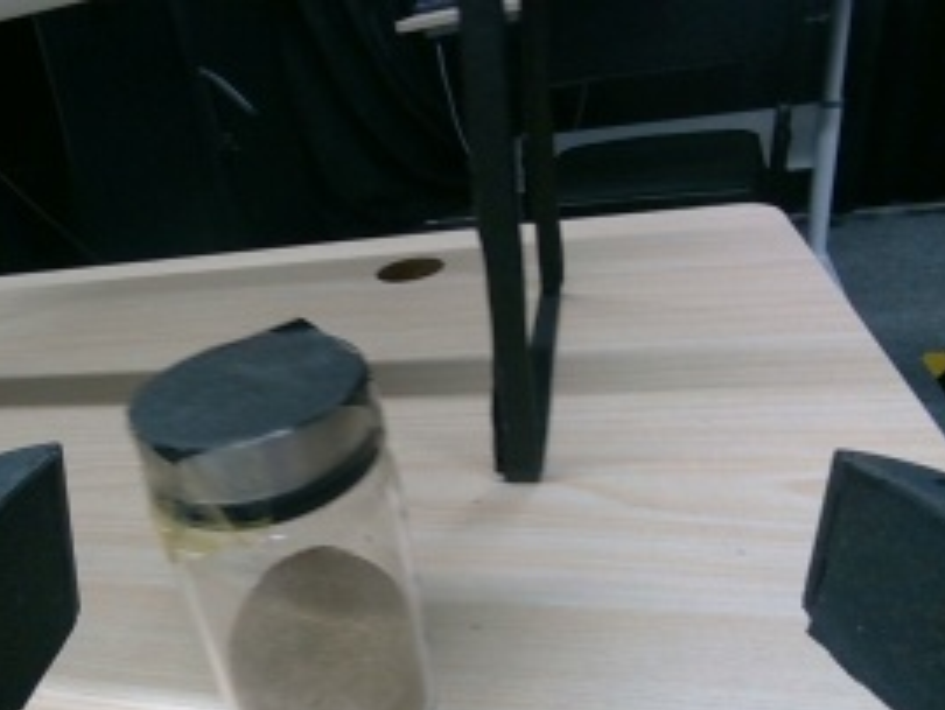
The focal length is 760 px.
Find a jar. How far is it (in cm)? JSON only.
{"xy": [257, 417], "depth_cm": 15.4}
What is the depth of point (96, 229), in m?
1.883
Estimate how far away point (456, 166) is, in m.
2.320
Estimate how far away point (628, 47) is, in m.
1.223
